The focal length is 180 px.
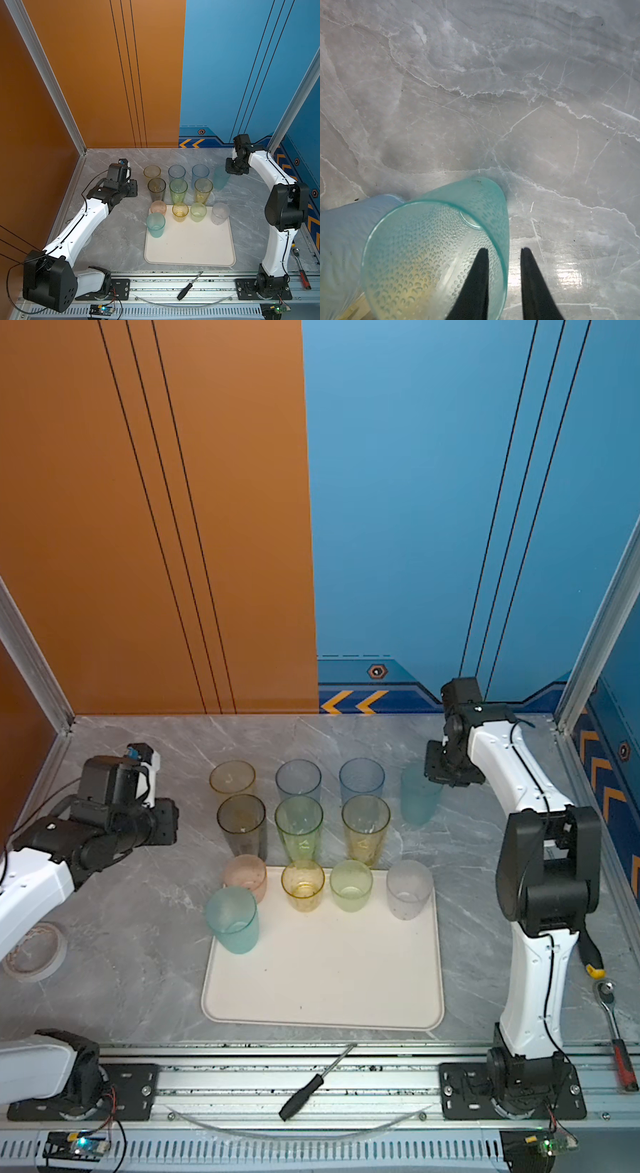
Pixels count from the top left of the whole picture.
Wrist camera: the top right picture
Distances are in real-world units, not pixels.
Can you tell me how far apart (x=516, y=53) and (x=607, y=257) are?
232 millimetres

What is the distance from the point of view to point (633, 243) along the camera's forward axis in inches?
6.87

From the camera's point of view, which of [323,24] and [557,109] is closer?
[557,109]

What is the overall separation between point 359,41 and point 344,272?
22.2cm

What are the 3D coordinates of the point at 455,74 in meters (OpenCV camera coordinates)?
(-0.025, -0.089, 0.204)

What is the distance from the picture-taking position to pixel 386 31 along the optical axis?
0.715 feet

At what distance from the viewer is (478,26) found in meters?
0.193

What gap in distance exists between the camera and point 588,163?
17.8 centimetres

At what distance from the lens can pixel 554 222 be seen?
0.193 meters

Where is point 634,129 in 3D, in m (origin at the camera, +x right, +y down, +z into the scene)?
(0.161, -0.029, 0.164)

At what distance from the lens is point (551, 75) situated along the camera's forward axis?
179 mm

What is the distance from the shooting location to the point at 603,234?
0.594 ft

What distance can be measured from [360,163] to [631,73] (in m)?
0.319

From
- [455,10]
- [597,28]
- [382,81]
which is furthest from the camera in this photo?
[382,81]

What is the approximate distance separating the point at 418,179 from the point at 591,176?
19.7 centimetres

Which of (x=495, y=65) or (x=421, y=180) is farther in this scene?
(x=421, y=180)

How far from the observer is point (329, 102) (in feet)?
0.798

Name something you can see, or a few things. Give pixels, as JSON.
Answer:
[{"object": "tall teal glass", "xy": [435, 249]}]
